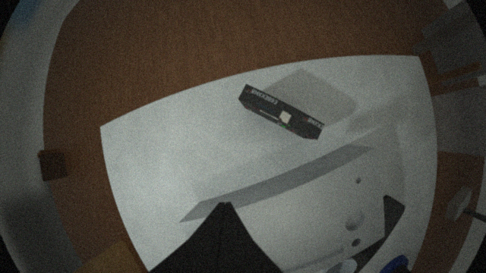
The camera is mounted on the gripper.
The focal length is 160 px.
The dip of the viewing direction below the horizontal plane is 82 degrees.
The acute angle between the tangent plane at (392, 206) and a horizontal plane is 0 degrees.
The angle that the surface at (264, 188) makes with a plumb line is 0 degrees.
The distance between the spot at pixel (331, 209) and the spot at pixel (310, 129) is 8 cm.
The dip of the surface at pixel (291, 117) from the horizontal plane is 0 degrees.
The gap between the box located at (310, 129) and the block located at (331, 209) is 3 cm.
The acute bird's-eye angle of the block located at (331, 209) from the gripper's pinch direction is 21 degrees.
